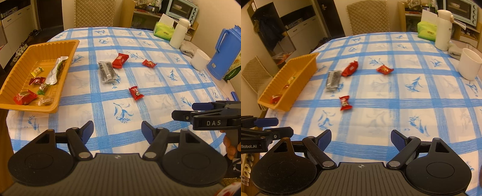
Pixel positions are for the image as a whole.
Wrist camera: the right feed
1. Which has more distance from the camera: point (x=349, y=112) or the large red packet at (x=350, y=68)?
the large red packet at (x=350, y=68)
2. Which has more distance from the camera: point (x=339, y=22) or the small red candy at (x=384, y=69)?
point (x=339, y=22)
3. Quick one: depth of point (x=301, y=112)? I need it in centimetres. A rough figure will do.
31 centimetres
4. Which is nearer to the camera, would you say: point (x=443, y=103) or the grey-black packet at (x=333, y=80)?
point (x=443, y=103)
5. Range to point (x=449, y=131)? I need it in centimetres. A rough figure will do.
19 centimetres
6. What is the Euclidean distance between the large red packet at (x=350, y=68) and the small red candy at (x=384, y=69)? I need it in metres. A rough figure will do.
0.11 metres
